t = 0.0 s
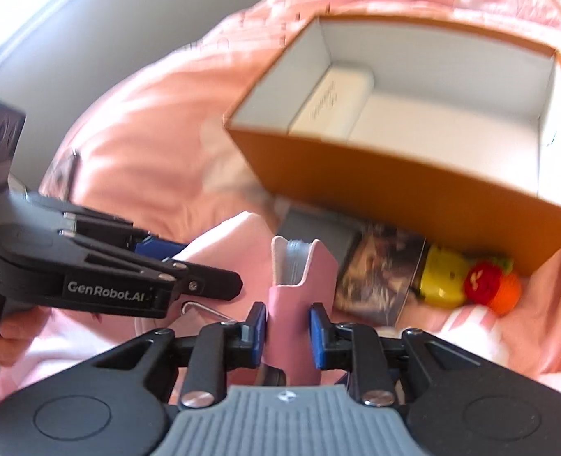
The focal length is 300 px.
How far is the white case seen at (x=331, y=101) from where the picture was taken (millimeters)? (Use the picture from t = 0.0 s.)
Approximately 352 millimeters.
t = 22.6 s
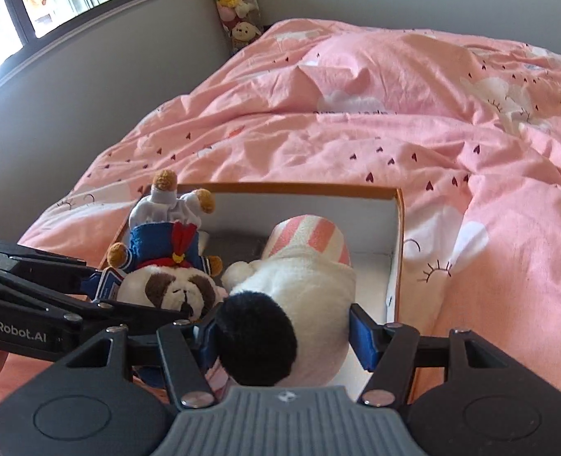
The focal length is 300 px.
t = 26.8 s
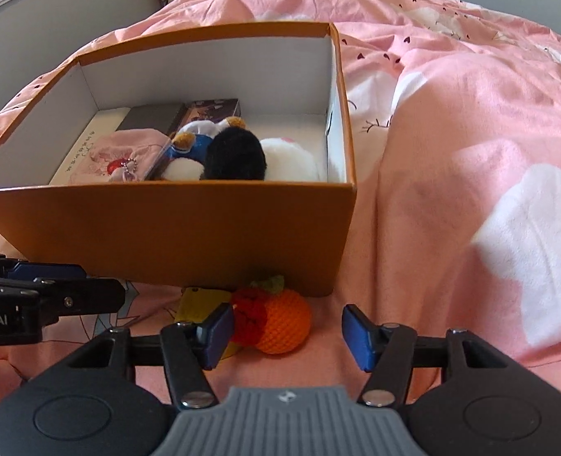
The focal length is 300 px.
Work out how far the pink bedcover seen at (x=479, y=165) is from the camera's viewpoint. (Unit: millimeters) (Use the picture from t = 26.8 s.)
Around 164 millimeters.
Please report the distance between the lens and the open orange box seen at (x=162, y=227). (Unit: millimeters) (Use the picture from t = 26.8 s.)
It's roughly 157 millimeters from the lens.
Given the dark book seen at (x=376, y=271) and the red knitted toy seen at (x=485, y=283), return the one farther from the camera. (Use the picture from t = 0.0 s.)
The dark book sits farther back.
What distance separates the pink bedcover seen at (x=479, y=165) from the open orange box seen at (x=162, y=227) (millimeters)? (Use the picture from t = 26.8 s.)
approx 193 millimeters
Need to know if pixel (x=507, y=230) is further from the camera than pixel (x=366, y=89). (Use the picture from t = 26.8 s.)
No
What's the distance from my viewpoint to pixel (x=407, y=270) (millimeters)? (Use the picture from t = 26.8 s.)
Close to 176 millimeters.
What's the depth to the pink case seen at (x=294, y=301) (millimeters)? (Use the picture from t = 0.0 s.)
Approximately 132 millimeters.
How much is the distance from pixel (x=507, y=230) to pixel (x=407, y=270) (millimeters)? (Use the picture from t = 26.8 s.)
My estimate is 67 millimeters.
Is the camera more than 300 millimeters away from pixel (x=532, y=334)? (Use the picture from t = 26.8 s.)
No
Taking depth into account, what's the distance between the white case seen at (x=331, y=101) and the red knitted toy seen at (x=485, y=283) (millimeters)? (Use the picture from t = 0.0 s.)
~269 millimeters
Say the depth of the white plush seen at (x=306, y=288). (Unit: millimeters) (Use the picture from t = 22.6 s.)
Depth: 128 millimeters.
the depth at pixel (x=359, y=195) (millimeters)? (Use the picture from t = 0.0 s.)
253 millimeters from the camera.
